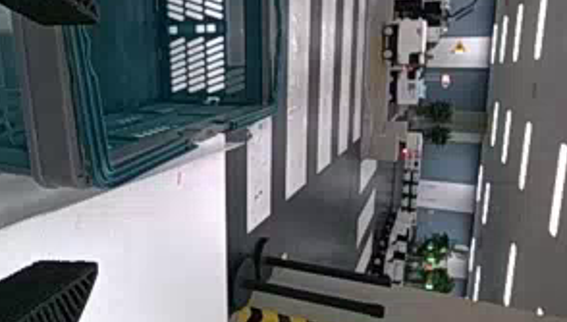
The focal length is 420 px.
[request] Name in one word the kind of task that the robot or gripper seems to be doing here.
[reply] Packing
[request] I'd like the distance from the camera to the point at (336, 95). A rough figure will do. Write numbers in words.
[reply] Four hundred seventy-nine centimetres
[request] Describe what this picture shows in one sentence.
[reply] A sideways view from a gripper camera shows a teal plastic crate beside a white surface, with black gripper fingers at the edge and a large indoor space with a striped floor, plants, equipment and ceiling strip lights beyond.
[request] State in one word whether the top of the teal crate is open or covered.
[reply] Open
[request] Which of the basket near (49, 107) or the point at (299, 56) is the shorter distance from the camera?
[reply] The basket near (49, 107)
